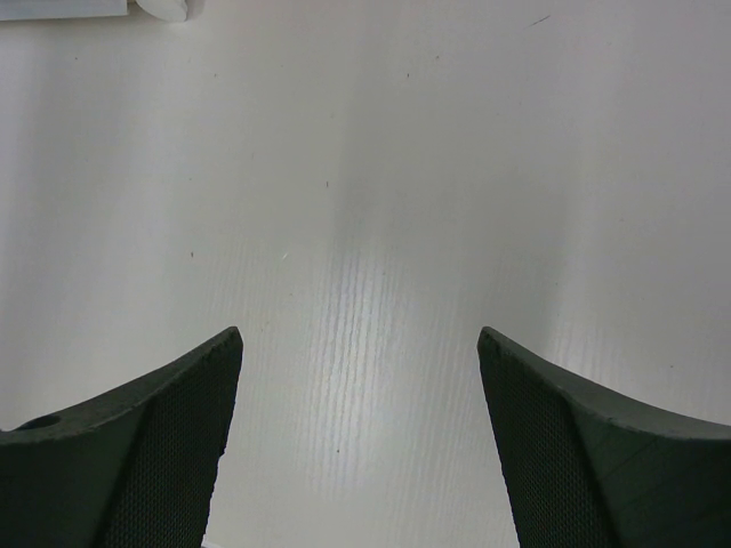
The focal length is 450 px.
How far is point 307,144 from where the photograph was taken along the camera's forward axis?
1.015 feet

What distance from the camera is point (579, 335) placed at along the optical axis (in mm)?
249

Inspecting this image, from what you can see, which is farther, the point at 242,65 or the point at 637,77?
the point at 242,65

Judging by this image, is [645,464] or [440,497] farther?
[440,497]

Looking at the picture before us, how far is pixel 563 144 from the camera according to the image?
0.256m

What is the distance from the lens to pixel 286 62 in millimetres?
318

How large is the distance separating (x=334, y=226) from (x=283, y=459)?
0.163 m

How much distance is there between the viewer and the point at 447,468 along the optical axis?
0.884 feet

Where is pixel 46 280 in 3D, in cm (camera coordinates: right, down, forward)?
(-27.8, 0.4, 38.8)

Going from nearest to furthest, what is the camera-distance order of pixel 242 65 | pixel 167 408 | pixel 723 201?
pixel 167 408 < pixel 723 201 < pixel 242 65

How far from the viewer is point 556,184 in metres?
0.256

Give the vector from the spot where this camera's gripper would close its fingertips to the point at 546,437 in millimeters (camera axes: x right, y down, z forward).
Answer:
(40, 13, -57)

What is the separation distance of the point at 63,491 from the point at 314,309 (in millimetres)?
242

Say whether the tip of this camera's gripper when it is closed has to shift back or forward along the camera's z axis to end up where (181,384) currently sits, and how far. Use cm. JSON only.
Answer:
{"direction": "back", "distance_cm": 5.0}

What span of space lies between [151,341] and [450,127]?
27.2cm

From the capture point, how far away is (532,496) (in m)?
0.101

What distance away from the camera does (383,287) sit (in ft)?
0.943

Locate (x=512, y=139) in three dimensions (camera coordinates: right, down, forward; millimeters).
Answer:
(89, -81, 265)

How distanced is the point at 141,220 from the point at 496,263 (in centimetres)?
27.5

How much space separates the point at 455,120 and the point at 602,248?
4.53 inches

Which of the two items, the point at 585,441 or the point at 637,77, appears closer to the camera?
the point at 585,441

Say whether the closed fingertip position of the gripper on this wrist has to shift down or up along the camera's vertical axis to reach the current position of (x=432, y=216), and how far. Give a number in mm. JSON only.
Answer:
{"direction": "up", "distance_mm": 57}

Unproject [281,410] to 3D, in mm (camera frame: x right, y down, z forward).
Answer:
(-56, 93, 308)

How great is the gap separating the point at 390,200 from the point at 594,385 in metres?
0.210

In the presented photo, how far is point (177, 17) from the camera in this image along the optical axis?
346 millimetres

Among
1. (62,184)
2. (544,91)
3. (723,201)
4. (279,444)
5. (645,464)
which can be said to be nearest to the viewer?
(645,464)

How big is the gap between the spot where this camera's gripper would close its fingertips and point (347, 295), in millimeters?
147
